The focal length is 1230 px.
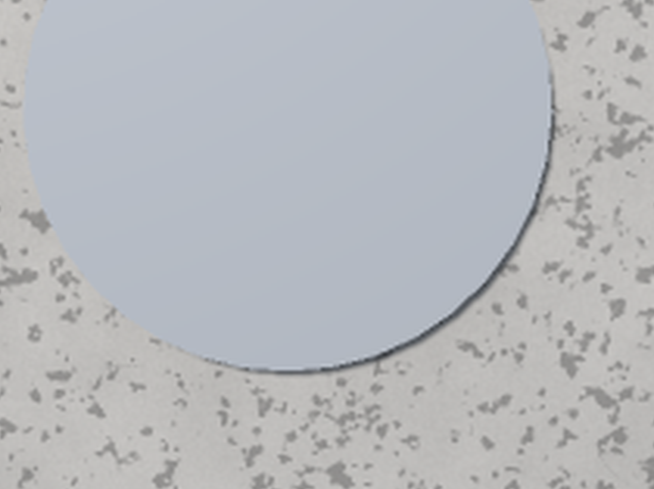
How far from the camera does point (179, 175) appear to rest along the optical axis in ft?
0.66

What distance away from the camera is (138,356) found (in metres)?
0.21

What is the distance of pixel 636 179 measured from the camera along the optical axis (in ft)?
0.68

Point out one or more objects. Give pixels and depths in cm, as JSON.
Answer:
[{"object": "coaster", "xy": [288, 107], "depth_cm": 20.1}]

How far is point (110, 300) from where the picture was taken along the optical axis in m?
0.21
